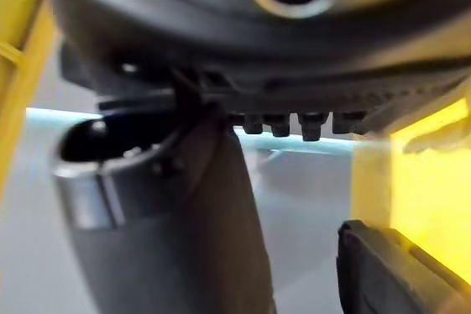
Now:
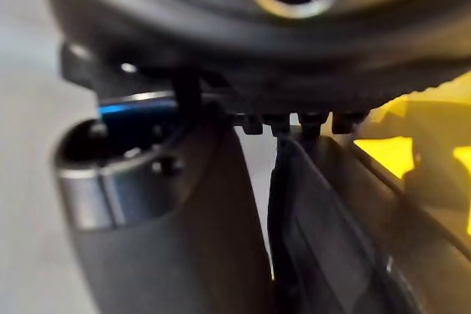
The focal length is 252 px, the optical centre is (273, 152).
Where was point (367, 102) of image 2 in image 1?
on the gripper
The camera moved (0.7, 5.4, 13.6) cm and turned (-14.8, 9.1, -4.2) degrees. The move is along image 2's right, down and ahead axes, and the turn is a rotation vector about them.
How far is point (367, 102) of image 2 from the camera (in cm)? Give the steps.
In image 1: it moves with the camera, so can't triangulate
Estimated depth ≈ 7.2 cm
